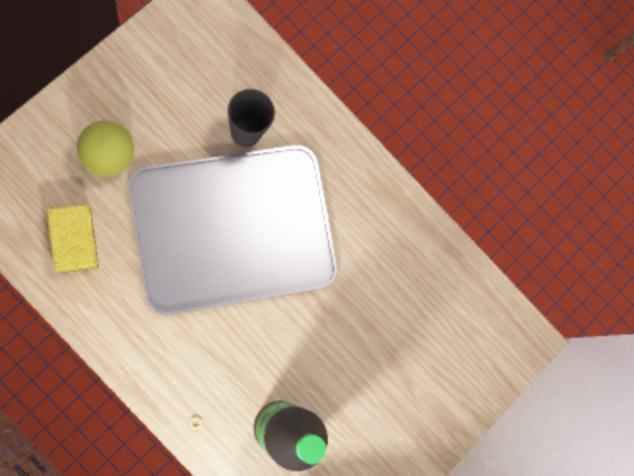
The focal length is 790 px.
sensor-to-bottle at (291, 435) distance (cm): 91.5
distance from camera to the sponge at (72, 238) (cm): 110.6
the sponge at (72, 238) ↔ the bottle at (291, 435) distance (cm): 43.1
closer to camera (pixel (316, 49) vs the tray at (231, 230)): tray at (231, 230)
